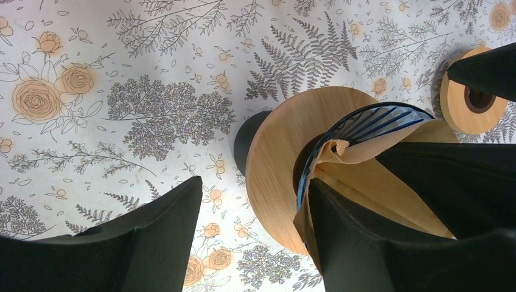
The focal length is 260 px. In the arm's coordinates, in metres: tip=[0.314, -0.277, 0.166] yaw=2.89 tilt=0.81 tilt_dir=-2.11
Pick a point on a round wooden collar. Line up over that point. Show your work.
Round wooden collar: at (310, 112)
Spot straight below the gripper: (248, 175)
Gap right in the picture ≈ 0.040 m
Gap up in the picture ≈ 0.040 m
Picture right, in the arm's axes = (cos(yaw), sin(yaw)) = (cos(2.89), sin(2.89)) = (-0.969, 0.249)
Picture up, in the arm's axes = (-sin(yaw), cos(yaw)) = (-0.249, -0.969)
Move = gap right * picture right + gap up * picture up = 0.040 * (-0.969, 0.249) + 0.040 * (-0.249, -0.969) = (-0.049, -0.029) m
Goal = tip + move = (0.314, -0.277) + (-0.049, -0.029) = (0.265, -0.306) m
Length of the move = sqrt((-0.049)^2 + (-0.029)^2) = 0.057 m
Lined up before the move (within 0.02 m)? 0.057 >= 0.02, so no
